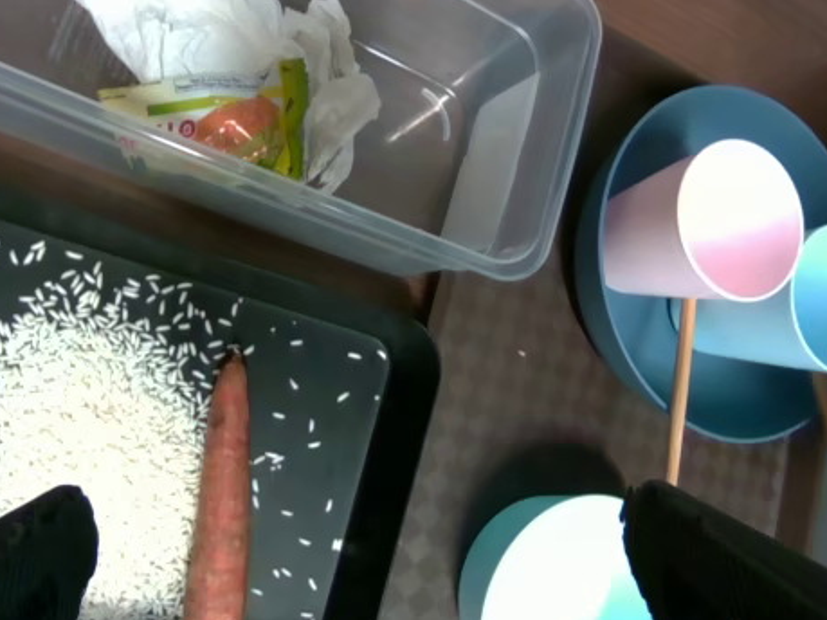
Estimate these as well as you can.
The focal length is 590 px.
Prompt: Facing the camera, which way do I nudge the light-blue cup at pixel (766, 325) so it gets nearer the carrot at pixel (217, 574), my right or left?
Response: Right.

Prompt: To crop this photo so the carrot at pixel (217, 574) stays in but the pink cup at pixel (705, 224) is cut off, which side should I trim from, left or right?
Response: Right.

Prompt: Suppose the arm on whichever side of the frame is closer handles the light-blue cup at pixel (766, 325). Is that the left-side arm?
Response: No.

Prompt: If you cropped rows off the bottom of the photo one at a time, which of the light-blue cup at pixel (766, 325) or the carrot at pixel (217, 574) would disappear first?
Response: The carrot.

